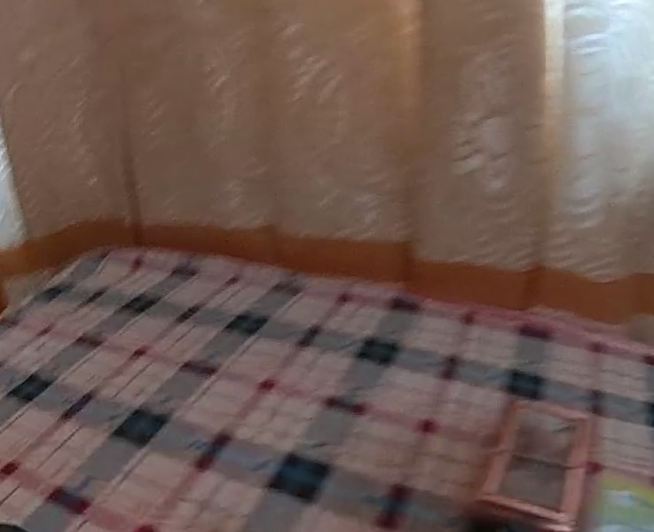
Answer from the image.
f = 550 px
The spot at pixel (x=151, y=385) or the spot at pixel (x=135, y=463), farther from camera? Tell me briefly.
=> Looks like the spot at pixel (x=151, y=385).
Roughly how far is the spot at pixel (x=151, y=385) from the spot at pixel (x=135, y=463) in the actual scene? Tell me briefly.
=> ~5.9 centimetres
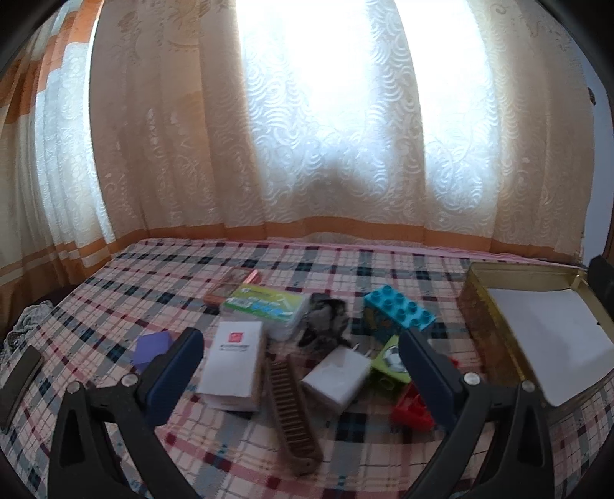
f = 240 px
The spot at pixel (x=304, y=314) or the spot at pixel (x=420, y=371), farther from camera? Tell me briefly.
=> Looks like the spot at pixel (x=304, y=314).
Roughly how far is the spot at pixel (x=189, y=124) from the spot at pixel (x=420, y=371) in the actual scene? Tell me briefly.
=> ~46.2 centimetres
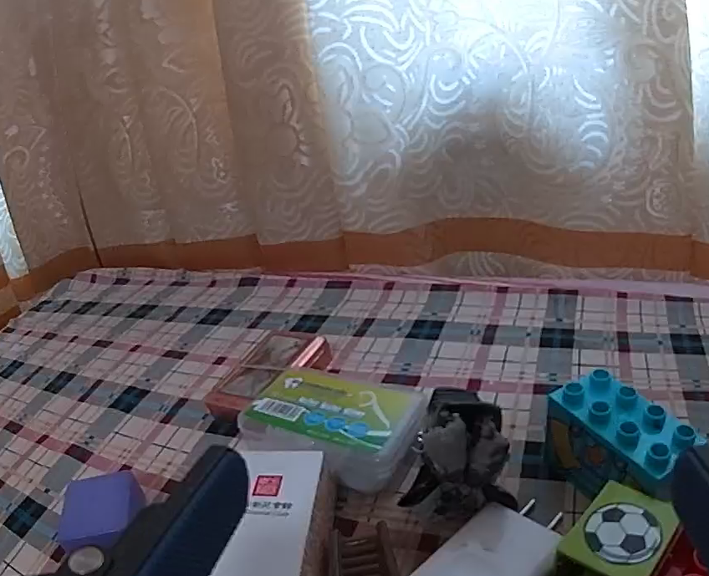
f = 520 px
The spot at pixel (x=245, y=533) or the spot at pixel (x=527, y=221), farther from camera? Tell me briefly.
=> Looks like the spot at pixel (x=527, y=221).
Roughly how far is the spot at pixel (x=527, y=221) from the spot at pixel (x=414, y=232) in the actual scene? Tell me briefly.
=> ~9.0 centimetres
